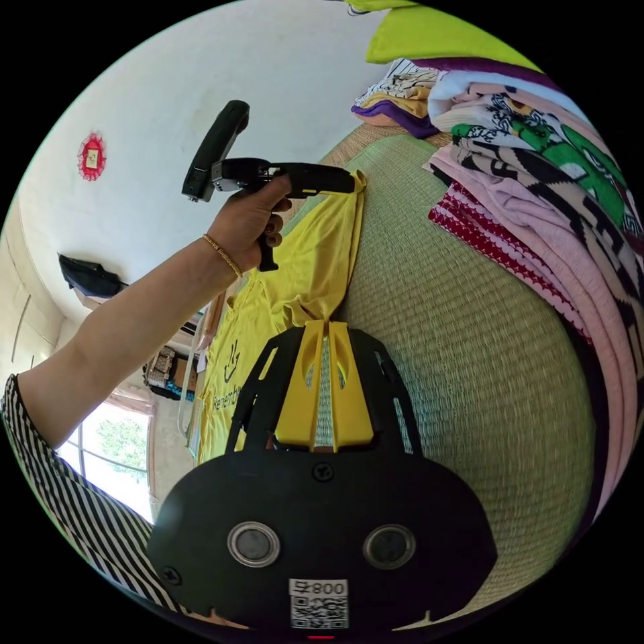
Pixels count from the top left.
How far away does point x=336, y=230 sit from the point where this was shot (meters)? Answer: About 0.284 m.
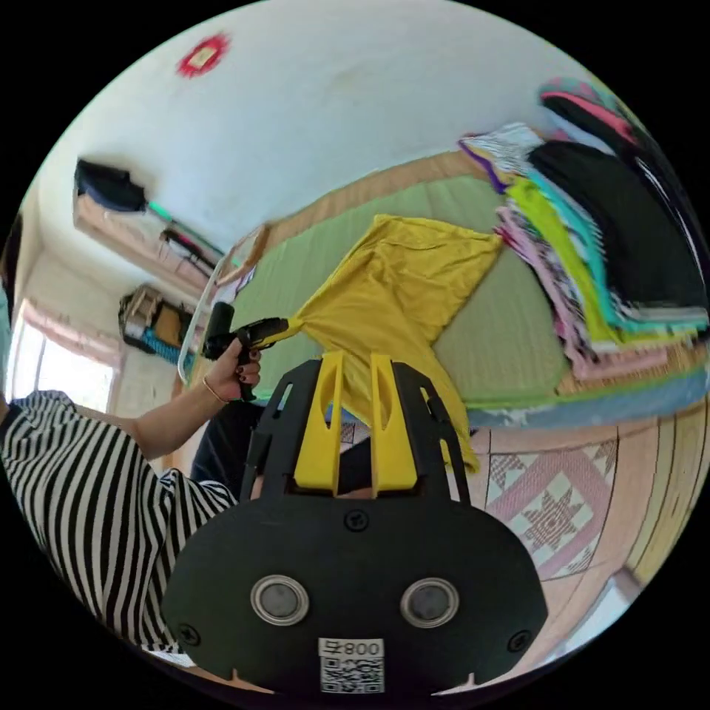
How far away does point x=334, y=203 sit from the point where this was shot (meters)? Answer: About 0.861 m.
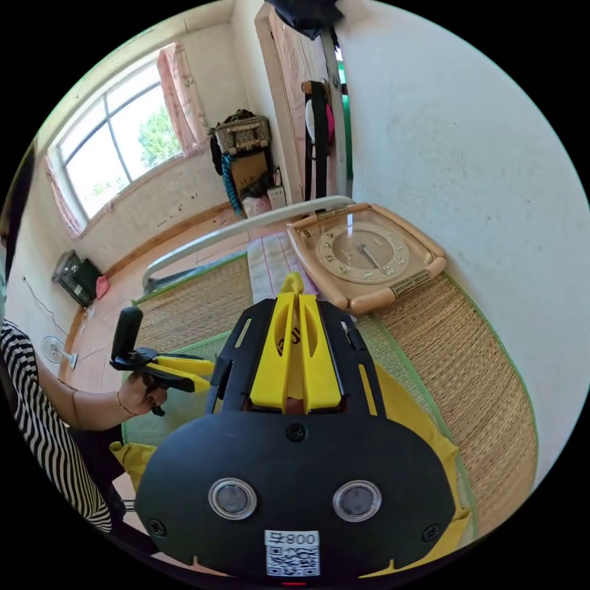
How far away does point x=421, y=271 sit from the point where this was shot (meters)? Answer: About 0.389 m.
